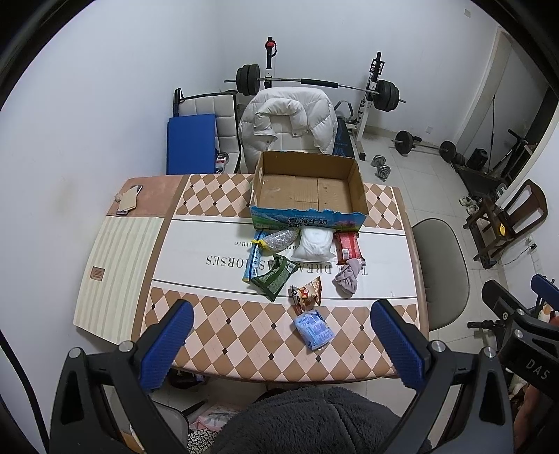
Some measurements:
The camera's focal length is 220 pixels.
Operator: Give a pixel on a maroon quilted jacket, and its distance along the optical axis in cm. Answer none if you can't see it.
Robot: none
Operator: Point to the green packet. Answer none if you can't see it.
Robot: (274, 278)
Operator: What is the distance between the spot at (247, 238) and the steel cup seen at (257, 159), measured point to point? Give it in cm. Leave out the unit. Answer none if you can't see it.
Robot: none
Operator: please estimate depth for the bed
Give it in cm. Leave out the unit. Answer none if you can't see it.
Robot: none
Operator: At which pixel can you see an orange snack bag, and how far away, in cm? Answer none if you can't see it.
Robot: (306, 293), 51 cm
Operator: What distance separates the red packet seen at (347, 246) from the camera? Give it in cm. Leave out the unit. Answer none if you can't see it.
Robot: 60
Operator: Point to a mauve cloth, then give the depth in cm. Answer none if you can't see it.
Robot: (348, 278), 55 cm
